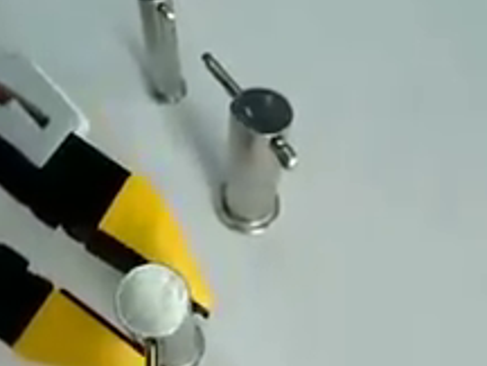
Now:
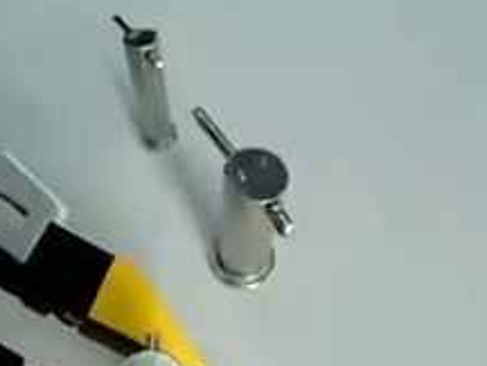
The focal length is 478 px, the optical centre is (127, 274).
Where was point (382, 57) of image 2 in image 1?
[387, 27]
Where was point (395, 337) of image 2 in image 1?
[396, 288]
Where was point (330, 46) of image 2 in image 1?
[336, 15]
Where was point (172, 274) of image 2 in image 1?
[178, 219]
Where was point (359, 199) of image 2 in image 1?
[362, 156]
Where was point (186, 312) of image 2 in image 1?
[191, 255]
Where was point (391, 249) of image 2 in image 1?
[392, 204]
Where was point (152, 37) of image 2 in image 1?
out of view
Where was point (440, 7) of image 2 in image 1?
out of view
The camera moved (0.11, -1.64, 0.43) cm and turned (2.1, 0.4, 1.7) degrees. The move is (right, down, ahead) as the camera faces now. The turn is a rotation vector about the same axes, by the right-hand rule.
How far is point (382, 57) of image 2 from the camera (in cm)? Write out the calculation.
Same point in image 1: (387, 27)
Lens distortion: too large to triangulate
Estimated depth ≈ 22.0 cm
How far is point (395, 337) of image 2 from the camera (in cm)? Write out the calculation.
Same point in image 1: (396, 288)
Lens distortion: too large to triangulate
Estimated depth ≈ 17.0 cm
